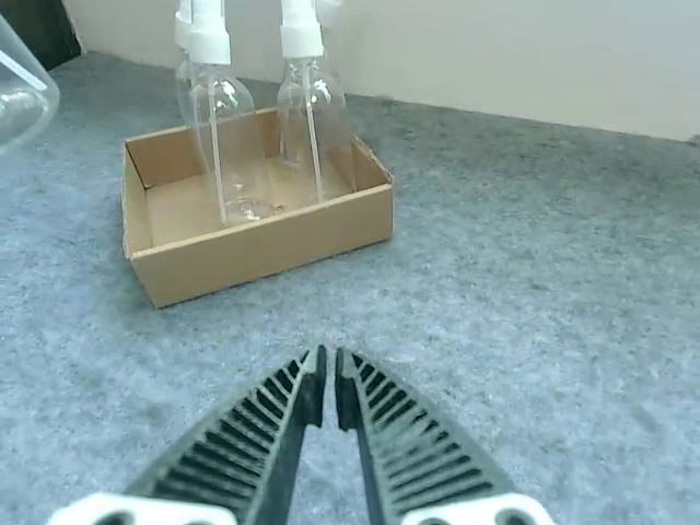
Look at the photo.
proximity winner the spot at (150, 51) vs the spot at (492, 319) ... The spot at (492, 319).
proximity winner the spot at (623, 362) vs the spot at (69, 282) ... The spot at (623, 362).
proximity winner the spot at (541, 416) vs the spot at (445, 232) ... The spot at (541, 416).
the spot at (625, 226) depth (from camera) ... 31 cm.
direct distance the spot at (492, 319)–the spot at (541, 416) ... 6 cm.
